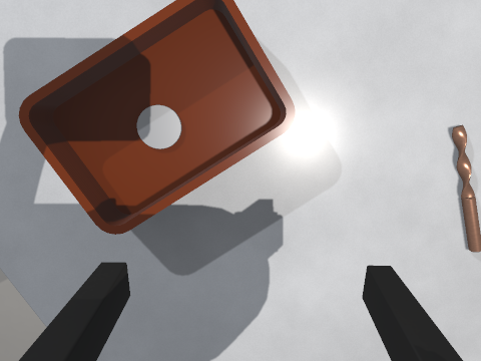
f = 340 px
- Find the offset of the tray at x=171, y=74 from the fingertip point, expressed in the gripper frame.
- For the jaws to reach the tray, they need to travel 1.6 in to the left, 2.1 in up and 4.2 in forward.
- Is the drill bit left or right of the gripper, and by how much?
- The left/right gap between the gripper fingers and the drill bit measures 5.1 in to the right.
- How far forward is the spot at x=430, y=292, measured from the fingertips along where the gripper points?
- The axial distance from the jaws to the spot at x=430, y=292 is 3.8 in.
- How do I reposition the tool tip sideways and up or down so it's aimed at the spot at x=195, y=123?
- Getting the TCP in line with the spot at x=195, y=123 takes 1.2 in to the left and 1.1 in up.
